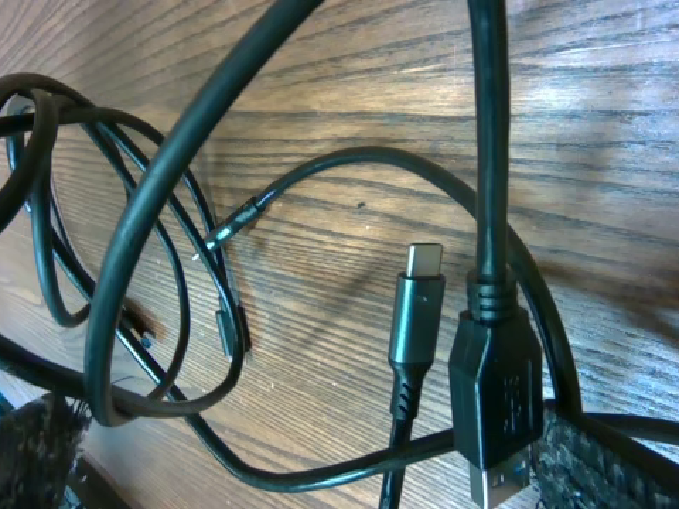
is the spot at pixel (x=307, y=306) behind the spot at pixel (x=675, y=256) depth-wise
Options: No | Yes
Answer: Yes
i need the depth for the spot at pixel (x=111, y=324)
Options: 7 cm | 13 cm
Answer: 7 cm
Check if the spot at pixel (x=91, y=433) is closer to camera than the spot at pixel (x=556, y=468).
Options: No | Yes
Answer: No
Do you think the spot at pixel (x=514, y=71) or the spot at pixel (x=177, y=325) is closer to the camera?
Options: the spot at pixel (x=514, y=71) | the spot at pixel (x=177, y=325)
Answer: the spot at pixel (x=514, y=71)
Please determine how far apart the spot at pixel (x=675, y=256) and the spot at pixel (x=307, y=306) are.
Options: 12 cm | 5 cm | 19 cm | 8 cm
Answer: 12 cm
